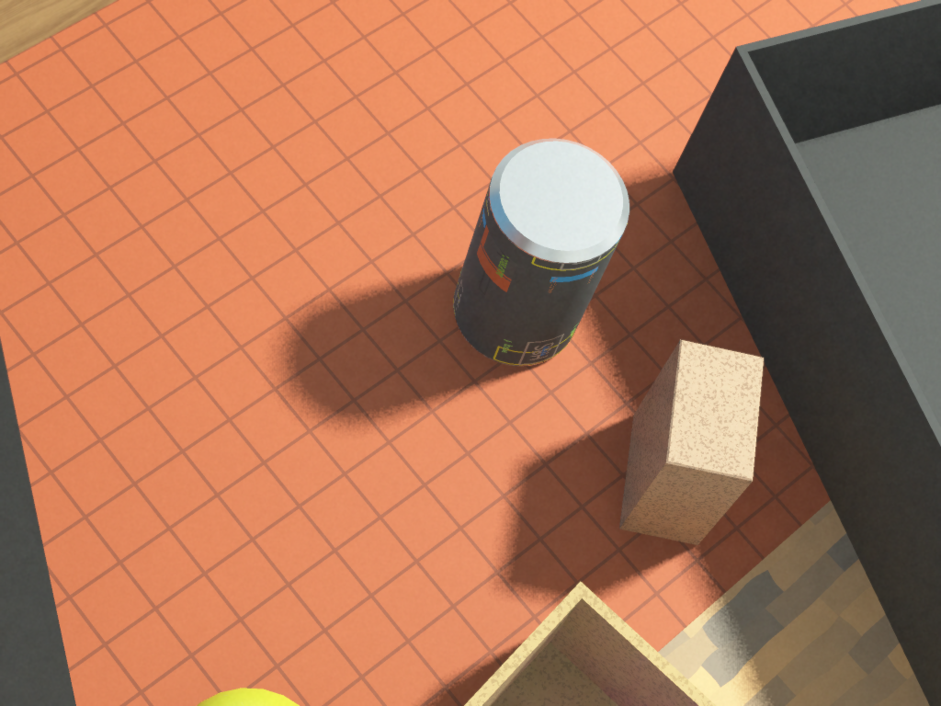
From where this photo was taken, how far away is the can seen at (538, 250) (mm)?
That's 783 millimetres.
From where this photo was taken, how far away is the spot at (33, 508) (mm)?
That's 427 millimetres.
From where this photo was taken, how far away is the spot at (125, 523) (mm)?
That's 823 millimetres.
From where this photo was taken, how far away is the box seen at (692, 443) (mm)?
That's 785 millimetres.
From where this photo was taken, how far away is the spot at (875, 374) (mm)?
That's 808 millimetres.
From where this photo was taken, how far away is the spot at (491, 19) (mm)?
That's 981 millimetres.
Guess how far the spot at (105, 611) is from the lens. [mm]
I'd say 804 millimetres.
